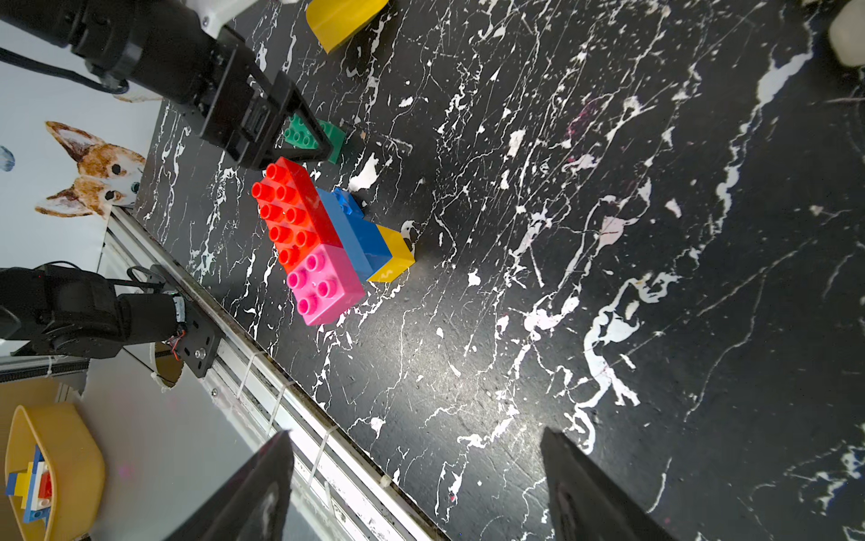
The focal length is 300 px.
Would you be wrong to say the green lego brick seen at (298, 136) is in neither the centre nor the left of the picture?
yes
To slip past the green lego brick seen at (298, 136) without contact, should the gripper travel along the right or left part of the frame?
right
